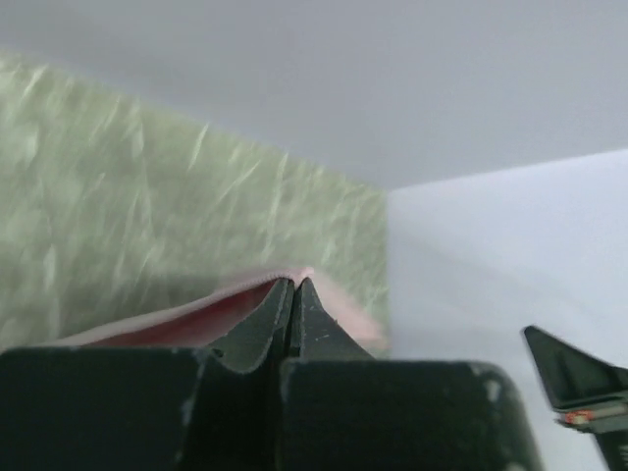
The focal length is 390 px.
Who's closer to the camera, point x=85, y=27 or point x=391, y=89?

Point x=85, y=27.

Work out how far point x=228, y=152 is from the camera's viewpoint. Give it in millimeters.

Approximately 514mm.

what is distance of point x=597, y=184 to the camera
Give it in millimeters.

Around 646mm.

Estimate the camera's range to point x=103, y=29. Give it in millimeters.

Estimated at 313mm.

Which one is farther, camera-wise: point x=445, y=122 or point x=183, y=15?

The farther one is point x=445, y=122.

